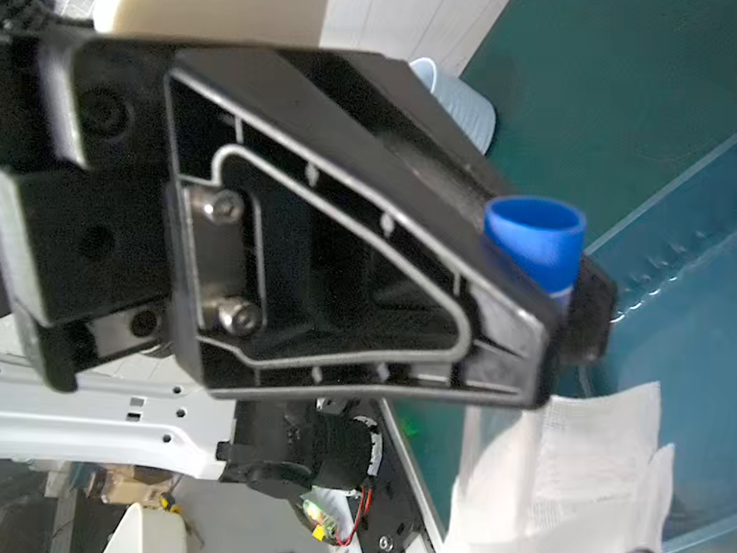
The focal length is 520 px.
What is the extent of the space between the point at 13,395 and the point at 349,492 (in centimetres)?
26.6

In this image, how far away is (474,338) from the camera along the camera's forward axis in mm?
84

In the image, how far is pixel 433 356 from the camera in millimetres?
90

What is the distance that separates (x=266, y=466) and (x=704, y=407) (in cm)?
31.1

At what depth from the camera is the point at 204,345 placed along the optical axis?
11.6cm

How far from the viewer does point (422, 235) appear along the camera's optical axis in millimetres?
86

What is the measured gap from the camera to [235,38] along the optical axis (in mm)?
121

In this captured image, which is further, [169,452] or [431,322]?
[169,452]

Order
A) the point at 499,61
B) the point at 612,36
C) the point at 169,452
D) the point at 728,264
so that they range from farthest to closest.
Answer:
the point at 499,61, the point at 612,36, the point at 169,452, the point at 728,264

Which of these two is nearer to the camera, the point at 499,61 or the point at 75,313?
the point at 75,313

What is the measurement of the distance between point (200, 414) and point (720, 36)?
0.469 meters

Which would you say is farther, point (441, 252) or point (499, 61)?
point (499, 61)

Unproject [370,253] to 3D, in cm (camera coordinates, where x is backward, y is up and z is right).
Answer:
(-10.6, 0.4, 0.1)

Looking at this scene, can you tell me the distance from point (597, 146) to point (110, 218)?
0.406 m

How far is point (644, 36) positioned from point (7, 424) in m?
0.540

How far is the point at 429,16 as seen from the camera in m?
0.614

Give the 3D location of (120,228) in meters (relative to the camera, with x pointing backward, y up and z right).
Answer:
(-0.115, 0.009, -0.048)

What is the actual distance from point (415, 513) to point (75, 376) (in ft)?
1.182

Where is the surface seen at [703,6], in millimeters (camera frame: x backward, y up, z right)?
(-384, 201, 268)

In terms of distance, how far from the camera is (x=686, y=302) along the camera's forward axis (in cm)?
31.2

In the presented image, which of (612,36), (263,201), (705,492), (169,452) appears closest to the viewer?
(263,201)

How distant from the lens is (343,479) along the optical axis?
0.468 metres

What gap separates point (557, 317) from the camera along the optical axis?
7.7 cm
